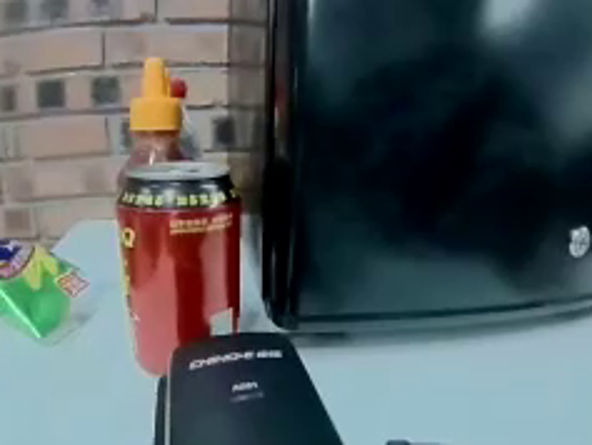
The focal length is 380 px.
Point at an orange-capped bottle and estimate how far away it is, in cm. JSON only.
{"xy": [156, 103], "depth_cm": 22.1}
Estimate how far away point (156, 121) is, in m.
0.223
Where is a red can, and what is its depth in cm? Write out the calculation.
Pixel: (176, 268)
Edges: (123, 268), (238, 268)
Size in the image = 238 - 123 = 115 px
True size ≈ 6.1 cm
Distance from the camera = focal length * true size / size in the image = 380 * 6.1 / 115 = 20.2 cm
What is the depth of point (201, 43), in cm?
47.8
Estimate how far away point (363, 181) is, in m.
0.193
